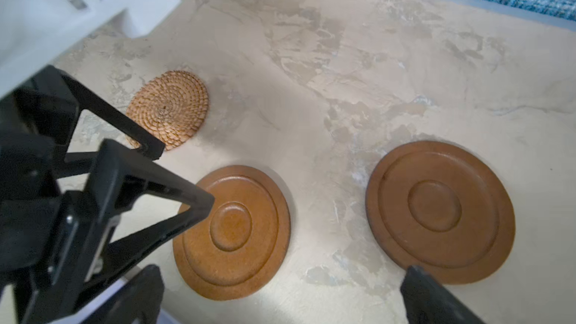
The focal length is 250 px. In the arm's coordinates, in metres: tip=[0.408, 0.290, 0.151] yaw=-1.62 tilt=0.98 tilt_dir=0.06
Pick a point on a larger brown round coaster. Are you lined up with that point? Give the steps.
Larger brown round coaster: at (439, 208)
Where the gripper would land if lowered straight down: (306, 285)
Offset right in the image ~ 0.115 m
Offset up in the image ~ 0.051 m
Image right, in the arm's axes = (cos(yaw), sin(yaw)) = (cos(-1.62), sin(-1.62)) = (-0.049, -0.999)
Image up, in the arm's axes = (-sin(yaw), cos(yaw)) = (0.999, -0.049)
Move = offset right * image right + offset up * image up = 0.115 * (-0.049, -0.999) + 0.051 * (0.999, -0.049) = (0.045, -0.117) m
Goal = tip + move = (0.408, 0.290) + (0.045, -0.117) = (0.453, 0.173) m
Distance to move = sqrt(0.045**2 + (-0.117)**2) = 0.125 m
Lined up (within 0.02 m)? 0.125 >= 0.02, so no
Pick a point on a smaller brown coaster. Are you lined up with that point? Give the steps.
Smaller brown coaster: at (168, 107)
Where the gripper would land if lowered straight down: (306, 285)
Offset right in the image ~ -0.155 m
Offset up in the image ~ 0.178 m
Image right, in the arm's axes = (cos(yaw), sin(yaw)) = (cos(-1.62), sin(-1.62)) = (-0.049, -0.999)
Image up, in the arm's axes = (-sin(yaw), cos(yaw)) = (0.999, -0.049)
Move = offset right * image right + offset up * image up = -0.155 * (-0.049, -0.999) + 0.178 * (0.999, -0.049) = (0.185, 0.146) m
Goal = tip + move = (0.408, 0.290) + (0.185, 0.146) = (0.593, 0.436) m
Distance to move = sqrt(0.185**2 + 0.146**2) = 0.236 m
Lined up (within 0.02 m)? 0.236 >= 0.02, so no
